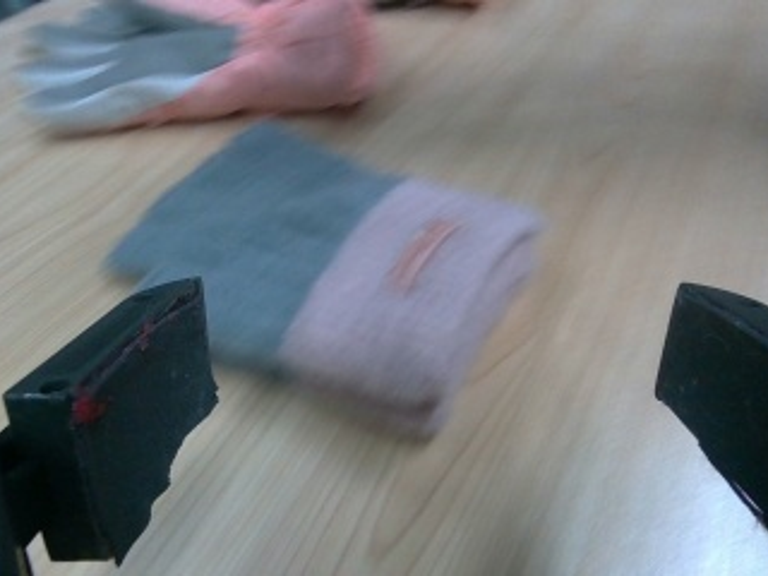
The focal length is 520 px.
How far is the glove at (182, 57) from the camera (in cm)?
29.8
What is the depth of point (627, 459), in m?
0.149
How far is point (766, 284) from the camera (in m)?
0.184
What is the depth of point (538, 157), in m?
0.241
